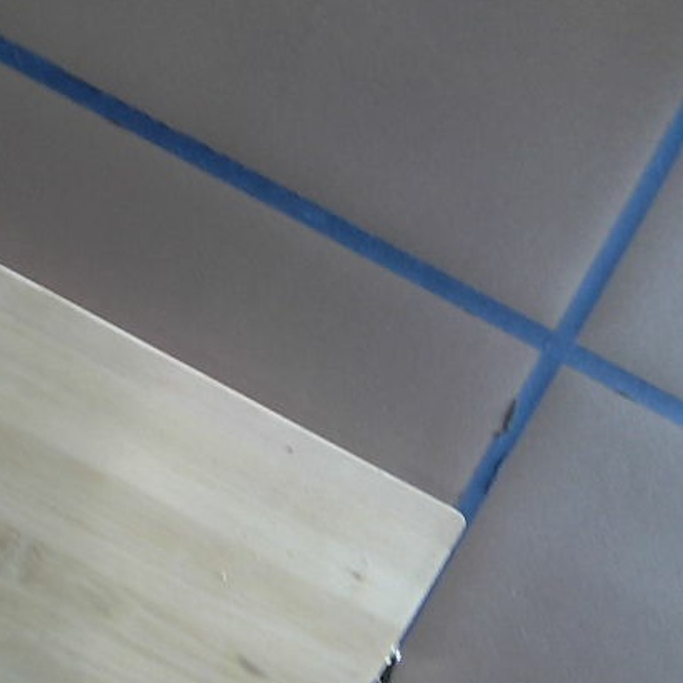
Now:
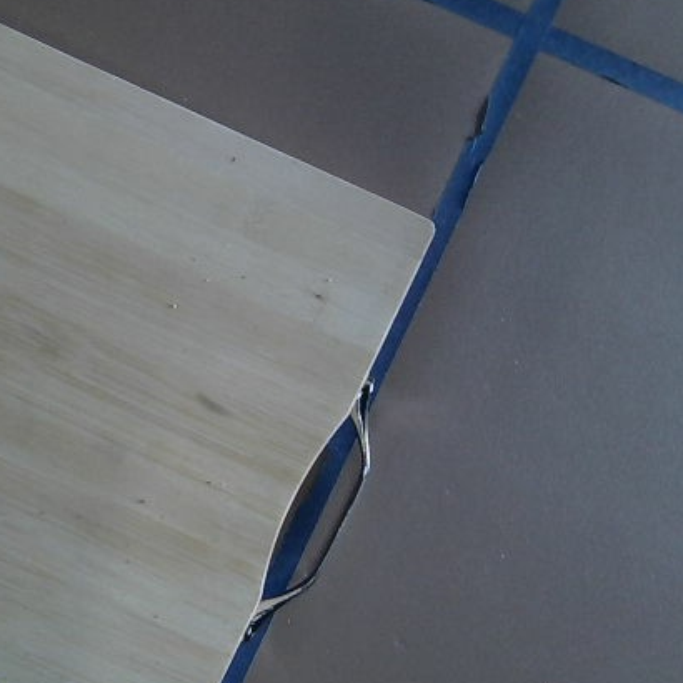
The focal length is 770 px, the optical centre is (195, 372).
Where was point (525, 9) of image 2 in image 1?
[552, 326]
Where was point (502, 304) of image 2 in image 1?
[513, 582]
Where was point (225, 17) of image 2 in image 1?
[288, 309]
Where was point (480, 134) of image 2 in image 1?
[506, 431]
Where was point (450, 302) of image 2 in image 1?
[468, 578]
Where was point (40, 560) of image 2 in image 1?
out of view
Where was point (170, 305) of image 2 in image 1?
[219, 575]
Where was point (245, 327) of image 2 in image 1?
[286, 598]
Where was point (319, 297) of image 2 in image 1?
[357, 576]
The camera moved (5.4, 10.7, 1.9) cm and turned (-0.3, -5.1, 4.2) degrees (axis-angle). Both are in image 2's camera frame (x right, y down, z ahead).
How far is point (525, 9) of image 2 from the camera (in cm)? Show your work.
In image 1: (552, 326)
Lens distortion: small
Without the rotation = (552, 326) rotated by (0.3, 5.1, -4.2) degrees = (634, 290)
Shift in y = 290 - 9 = 281 px
Pixels from centre = 290 - 372 = -82 px
Depth = (focal length * move down - pixels from centre * move ahead) / shift = (770 * 10.7 - (-82) * 1.9) / 281 = (8239 - (-155.8)) / 281 = 8394.8 / 281 = 29.9 cm
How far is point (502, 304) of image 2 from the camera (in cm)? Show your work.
In image 1: (513, 582)
Lens distortion: small
Without the rotation = (513, 582) rotated by (0.3, 5.1, -4.2) degrees = (611, 559)
Shift in y = 559 - 304 = 255 px
Pixels from centre = 559 - 372 = 187 px
Depth = (focal length * move down - pixels from centre * move ahead) / shift = (770 * 10.7 - 187 * 1.9) / 255 = (8239 - 355.3) / 255 = 7883.7 / 255 = 30.9 cm
